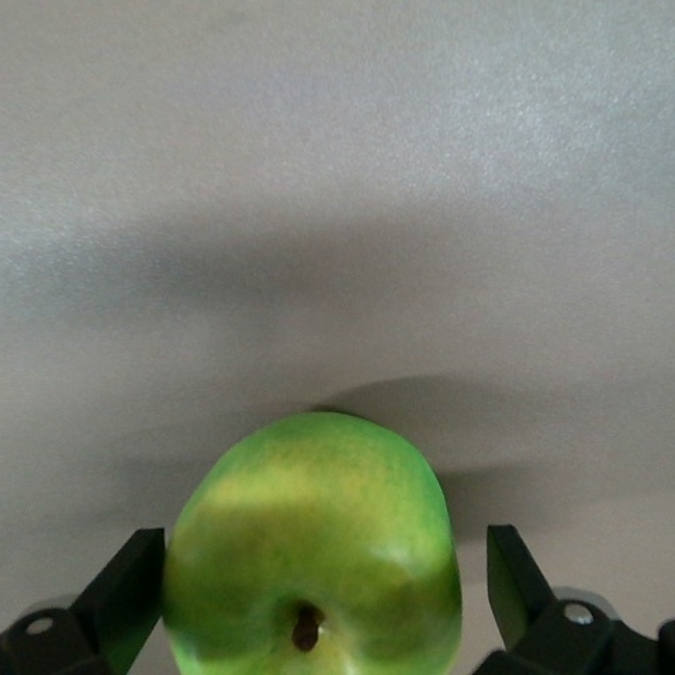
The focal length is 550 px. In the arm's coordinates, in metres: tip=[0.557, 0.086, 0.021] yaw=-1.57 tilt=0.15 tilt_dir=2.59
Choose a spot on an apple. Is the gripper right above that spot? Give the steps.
Apple: pixel (311, 556)
Spot straight below the gripper: (327, 537)
Gap right in the image: about 0.003 m
Gap up in the image: about 0.024 m (measured parallel to the ground, though from here the point appears below the landing spot)
Image right, in the arm's axes = (cos(yaw), sin(yaw)) = (cos(-1.57), sin(-1.57)) = (0.001, -1.000)
Image up, in the arm's axes = (-sin(yaw), cos(yaw)) = (1.000, 0.001)
Move = gap right * image right + gap up * image up = 0.003 * (0.001, -1.000) + 0.024 * (1.000, 0.001) = (0.024, -0.003) m
Goal = tip + move = (0.557, 0.086) + (0.024, -0.003) = (0.581, 0.083) m
Length of the move = sqrt(0.024^2 + (-0.003)^2) = 0.024 m
Lined up (within 0.02 m)? 0.024 >= 0.02, so no
